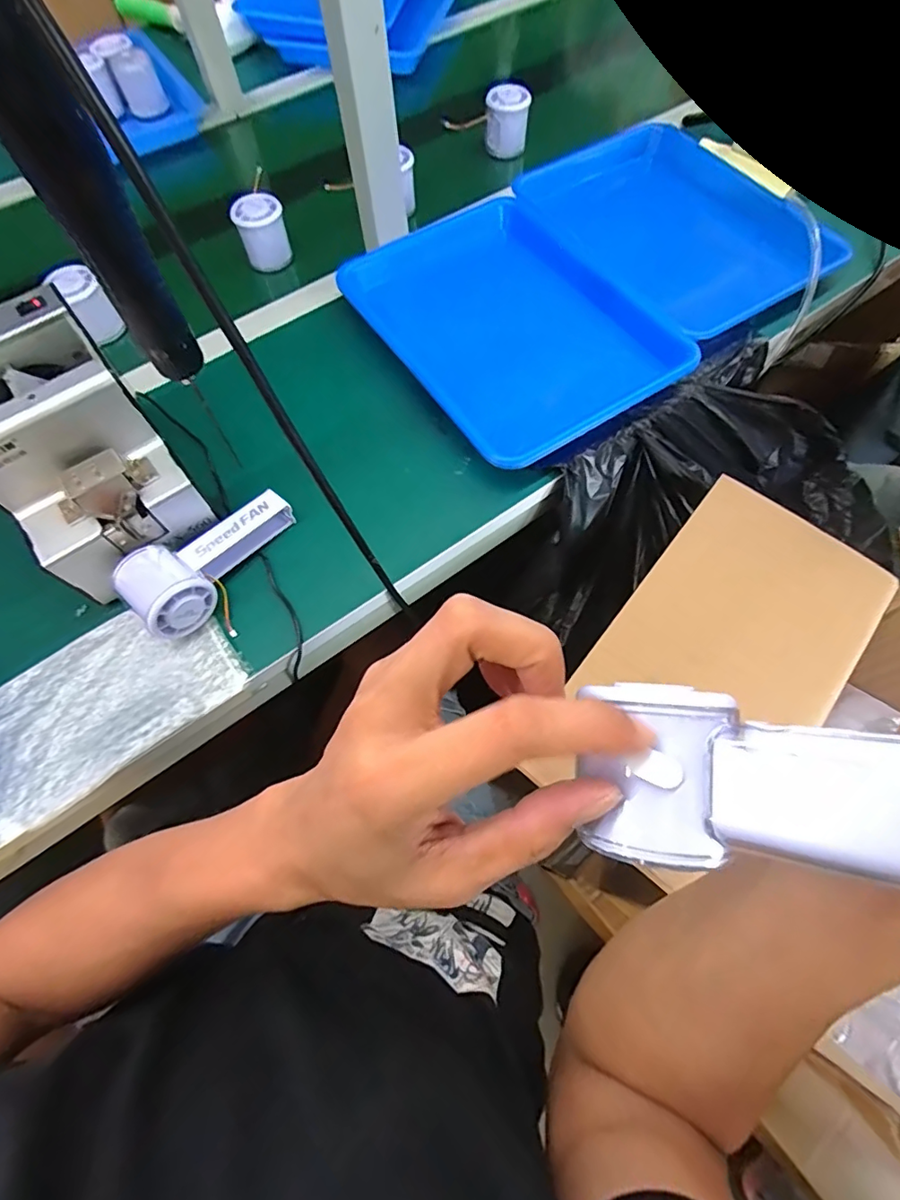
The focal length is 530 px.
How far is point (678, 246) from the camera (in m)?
0.613
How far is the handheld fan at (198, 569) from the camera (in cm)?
43.8
